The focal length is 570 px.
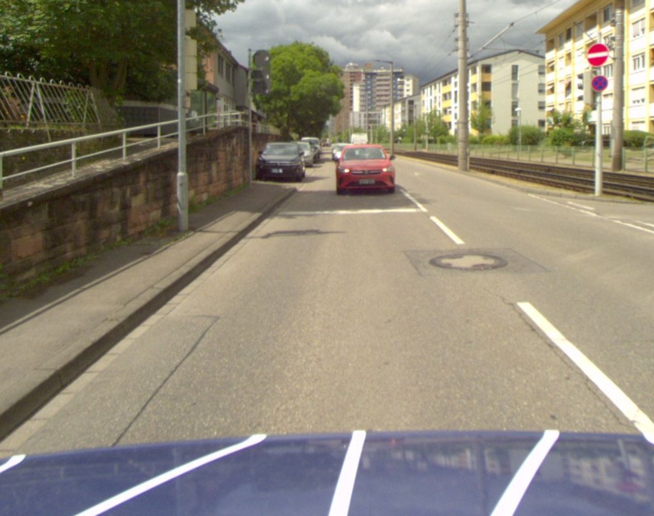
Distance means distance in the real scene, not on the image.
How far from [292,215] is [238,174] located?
3.97 m

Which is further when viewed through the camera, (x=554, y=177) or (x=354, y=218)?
(x=554, y=177)

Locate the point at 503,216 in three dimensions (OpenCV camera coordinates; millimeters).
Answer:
(3729, -896, 11811)

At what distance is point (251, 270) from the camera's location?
25.2 feet

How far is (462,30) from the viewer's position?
2476 centimetres

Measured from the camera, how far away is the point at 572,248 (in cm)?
840

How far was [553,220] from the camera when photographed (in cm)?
1099

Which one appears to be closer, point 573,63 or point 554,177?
point 554,177

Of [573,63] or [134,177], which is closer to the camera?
[134,177]

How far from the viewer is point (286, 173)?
2139cm

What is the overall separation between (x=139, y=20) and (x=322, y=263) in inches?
291

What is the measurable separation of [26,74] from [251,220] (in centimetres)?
1276

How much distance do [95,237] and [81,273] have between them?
20.0 inches

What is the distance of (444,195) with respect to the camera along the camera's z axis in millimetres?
16039

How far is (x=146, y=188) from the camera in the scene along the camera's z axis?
349 inches

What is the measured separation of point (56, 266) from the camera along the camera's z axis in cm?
641

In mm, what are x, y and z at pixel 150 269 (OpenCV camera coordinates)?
(-2140, 95, 7277)

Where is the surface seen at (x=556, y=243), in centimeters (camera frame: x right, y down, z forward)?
(360, -23, 877)

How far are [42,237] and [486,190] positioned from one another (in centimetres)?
1371

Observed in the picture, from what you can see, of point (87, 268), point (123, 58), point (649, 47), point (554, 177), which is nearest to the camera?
point (87, 268)

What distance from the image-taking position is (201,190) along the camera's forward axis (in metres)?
12.1

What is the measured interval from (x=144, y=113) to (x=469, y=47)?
14838mm

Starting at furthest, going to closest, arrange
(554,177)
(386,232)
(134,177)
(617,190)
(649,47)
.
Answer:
1. (649,47)
2. (554,177)
3. (617,190)
4. (386,232)
5. (134,177)
